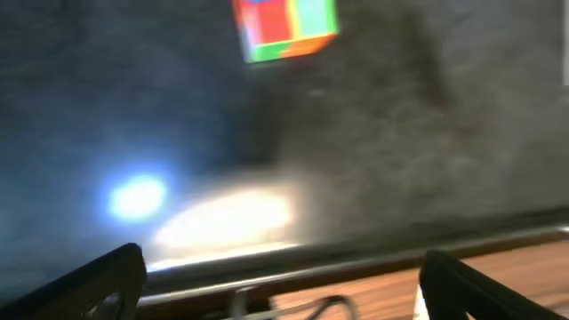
Distance of the colour cube at (287, 27) from the gripper fingertips, in inches?

5.3 inches

